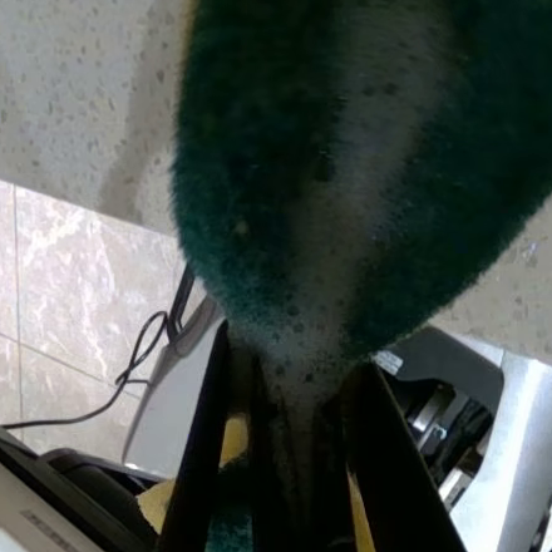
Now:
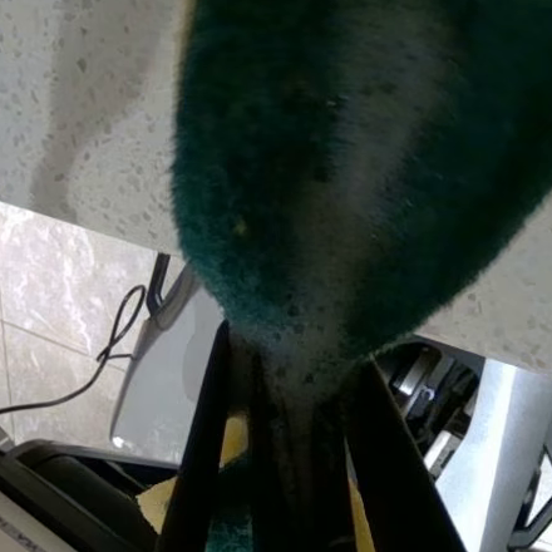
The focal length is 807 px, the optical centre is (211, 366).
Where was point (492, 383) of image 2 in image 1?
[506, 420]
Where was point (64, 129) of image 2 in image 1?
[138, 136]
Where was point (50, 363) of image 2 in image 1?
[64, 386]
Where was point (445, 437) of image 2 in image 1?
[456, 474]
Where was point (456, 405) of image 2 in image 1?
[468, 445]
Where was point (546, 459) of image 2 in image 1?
out of view
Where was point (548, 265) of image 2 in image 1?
out of view
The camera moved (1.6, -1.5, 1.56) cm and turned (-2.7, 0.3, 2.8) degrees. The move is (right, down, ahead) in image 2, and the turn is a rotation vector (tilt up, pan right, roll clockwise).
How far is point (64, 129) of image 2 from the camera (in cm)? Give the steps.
In image 1: (138, 136)
Lens distortion: small
Corrected for the turn = (138, 136) rotated by (2.7, -0.3, -2.8) degrees = (120, 98)
Shift in x = 120 - 64 = 56 px
Pixels from centre = 120 - 211 = -91 px
Depth = (focal length * move right - pixels from centre * move ahead) / shift = (807 * 1.6 - (-91) * 1.56) / 56 = (1291.2 - (-141.96)) / 56 = 1433.16 / 56 = 25.6 cm
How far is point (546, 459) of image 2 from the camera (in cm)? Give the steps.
In image 1: out of view, so can't triangulate
Depth by eye: about 96.3 cm
